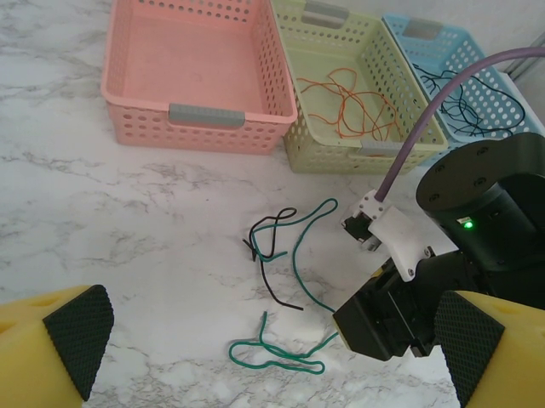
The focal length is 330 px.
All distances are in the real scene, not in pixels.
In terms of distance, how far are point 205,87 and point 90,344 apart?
1.456 feet

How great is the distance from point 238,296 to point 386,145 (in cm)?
24.9

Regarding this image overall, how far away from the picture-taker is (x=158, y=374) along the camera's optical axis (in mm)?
291

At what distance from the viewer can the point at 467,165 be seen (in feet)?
0.645

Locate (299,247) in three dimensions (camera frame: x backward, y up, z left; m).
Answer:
(-0.395, -0.053, -0.034)

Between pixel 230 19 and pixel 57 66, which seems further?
pixel 230 19

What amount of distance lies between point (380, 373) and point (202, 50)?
0.503m

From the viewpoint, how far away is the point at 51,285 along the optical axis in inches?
11.85

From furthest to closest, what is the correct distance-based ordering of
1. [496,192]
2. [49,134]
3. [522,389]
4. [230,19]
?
[230,19] > [49,134] > [496,192] > [522,389]

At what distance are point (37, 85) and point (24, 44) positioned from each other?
0.246ft

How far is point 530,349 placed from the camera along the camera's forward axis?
0.063 meters

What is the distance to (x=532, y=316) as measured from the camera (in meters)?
0.075

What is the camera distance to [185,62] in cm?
49.1

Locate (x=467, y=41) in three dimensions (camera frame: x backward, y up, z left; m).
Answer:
(-0.643, 0.318, -0.385)

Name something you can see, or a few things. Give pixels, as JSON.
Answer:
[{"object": "short black cable", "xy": [264, 276]}, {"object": "long green cable", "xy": [294, 256]}]

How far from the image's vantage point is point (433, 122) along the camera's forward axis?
0.464 meters

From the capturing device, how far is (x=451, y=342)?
8.9 cm

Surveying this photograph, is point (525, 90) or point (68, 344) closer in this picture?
point (68, 344)
